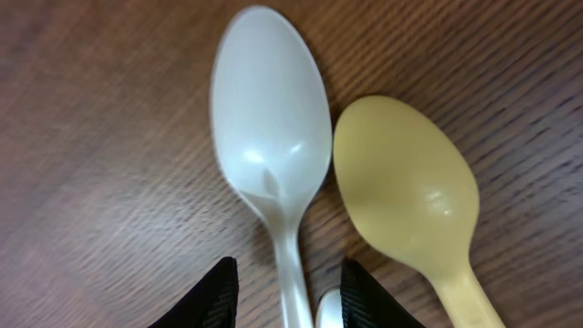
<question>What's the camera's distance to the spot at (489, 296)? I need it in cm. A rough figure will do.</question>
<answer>Around 9cm.</answer>
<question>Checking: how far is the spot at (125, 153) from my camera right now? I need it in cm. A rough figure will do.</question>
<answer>11cm or so.</answer>
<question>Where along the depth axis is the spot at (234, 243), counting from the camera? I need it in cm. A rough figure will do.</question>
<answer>Its depth is about 11cm.</answer>
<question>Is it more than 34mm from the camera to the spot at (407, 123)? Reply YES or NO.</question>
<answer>YES</answer>
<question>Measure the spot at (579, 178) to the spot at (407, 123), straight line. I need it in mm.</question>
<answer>Roughly 52mm in a straight line.</answer>
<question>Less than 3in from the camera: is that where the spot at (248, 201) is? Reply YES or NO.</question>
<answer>NO</answer>
